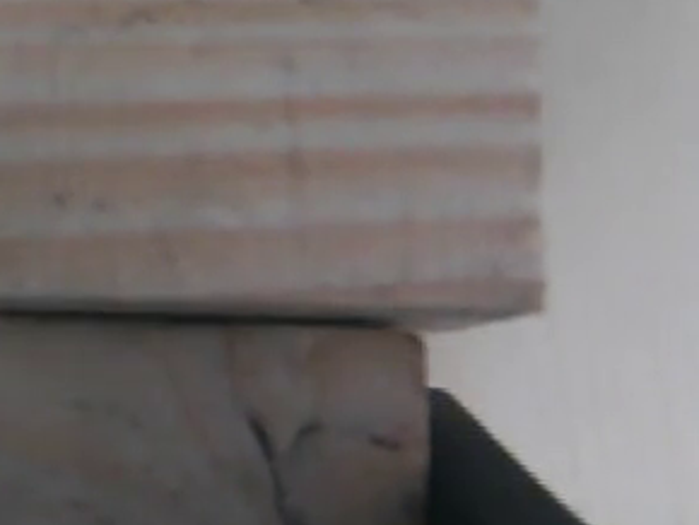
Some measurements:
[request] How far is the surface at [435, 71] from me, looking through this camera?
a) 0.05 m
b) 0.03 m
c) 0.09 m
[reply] c
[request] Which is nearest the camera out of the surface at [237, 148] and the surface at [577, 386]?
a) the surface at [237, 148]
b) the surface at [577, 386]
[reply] a
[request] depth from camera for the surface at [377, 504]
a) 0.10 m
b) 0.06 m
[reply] a
